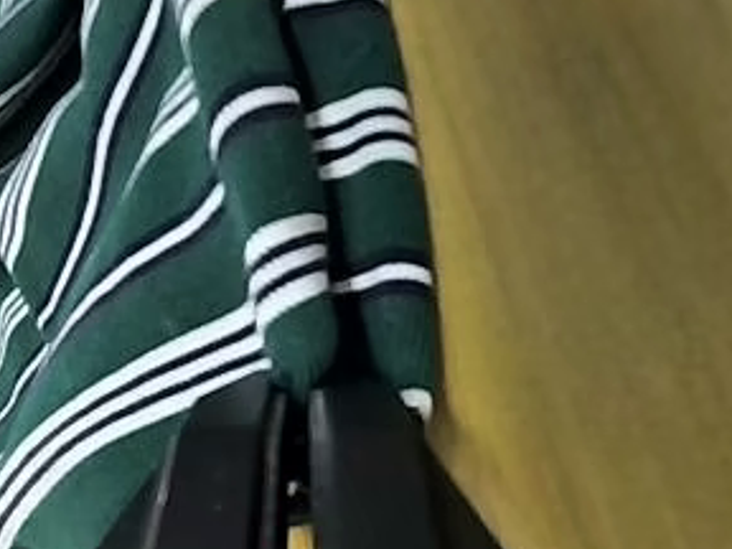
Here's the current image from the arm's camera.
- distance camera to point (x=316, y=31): 107mm
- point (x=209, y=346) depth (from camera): 111mm
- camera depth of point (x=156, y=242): 121mm
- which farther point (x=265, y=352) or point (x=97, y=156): point (x=97, y=156)
